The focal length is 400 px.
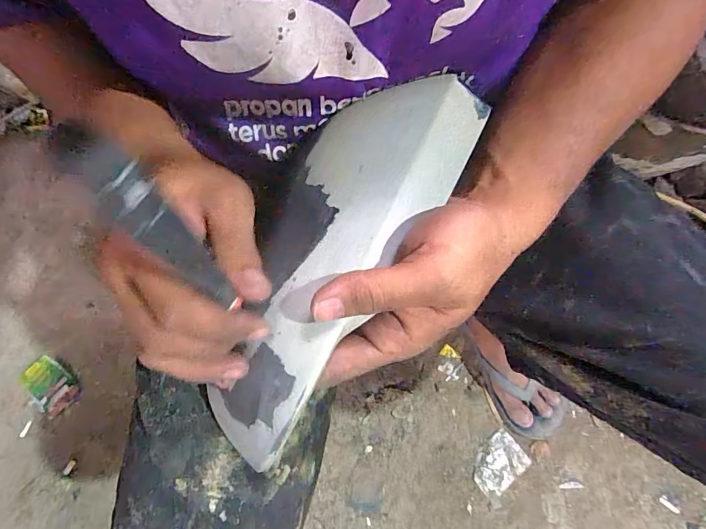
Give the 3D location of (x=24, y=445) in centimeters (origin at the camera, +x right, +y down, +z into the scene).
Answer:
(-56.6, 31.1, 65.6)

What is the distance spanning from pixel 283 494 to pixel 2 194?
847 millimetres

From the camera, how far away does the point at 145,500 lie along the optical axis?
9.37 inches

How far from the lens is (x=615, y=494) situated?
678mm

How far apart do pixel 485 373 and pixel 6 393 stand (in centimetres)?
84.2

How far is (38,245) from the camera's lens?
0.71m

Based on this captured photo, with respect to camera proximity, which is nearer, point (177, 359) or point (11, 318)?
point (177, 359)

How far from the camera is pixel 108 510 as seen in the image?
0.63 m

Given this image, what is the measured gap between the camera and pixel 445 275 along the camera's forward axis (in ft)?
0.65

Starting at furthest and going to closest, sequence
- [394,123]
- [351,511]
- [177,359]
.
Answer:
1. [351,511]
2. [394,123]
3. [177,359]

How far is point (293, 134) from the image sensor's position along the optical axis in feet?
0.99

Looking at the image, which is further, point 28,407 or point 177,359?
point 28,407

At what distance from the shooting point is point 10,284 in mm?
711

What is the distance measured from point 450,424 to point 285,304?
56.9cm

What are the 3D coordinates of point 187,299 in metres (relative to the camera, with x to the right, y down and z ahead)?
(-0.075, 0.016, 0.177)

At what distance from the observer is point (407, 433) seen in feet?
2.23

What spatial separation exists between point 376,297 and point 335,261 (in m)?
0.04

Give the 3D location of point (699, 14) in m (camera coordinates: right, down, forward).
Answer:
(0.223, -0.162, 0.275)

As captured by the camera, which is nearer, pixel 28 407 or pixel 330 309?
pixel 330 309

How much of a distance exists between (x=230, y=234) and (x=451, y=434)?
2.009 ft

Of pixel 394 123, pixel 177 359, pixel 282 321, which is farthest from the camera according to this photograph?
pixel 394 123

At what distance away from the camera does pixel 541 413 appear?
69.9cm

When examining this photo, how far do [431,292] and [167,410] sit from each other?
19.2cm
